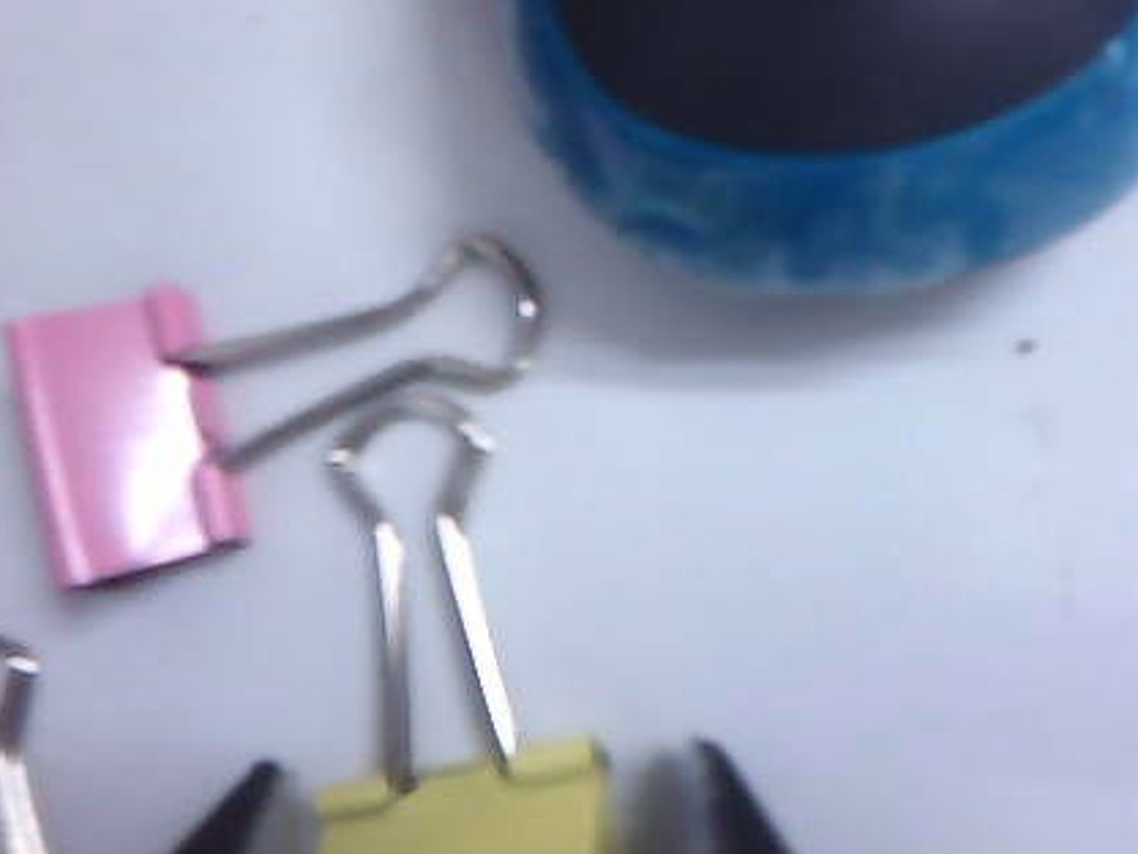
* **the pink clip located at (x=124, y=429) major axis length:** 2.5 centimetres
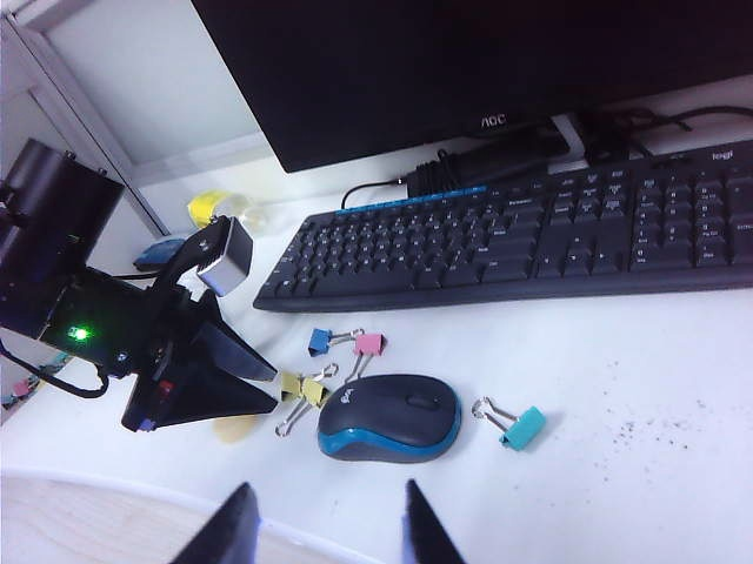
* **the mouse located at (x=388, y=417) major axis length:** 9.3 centimetres
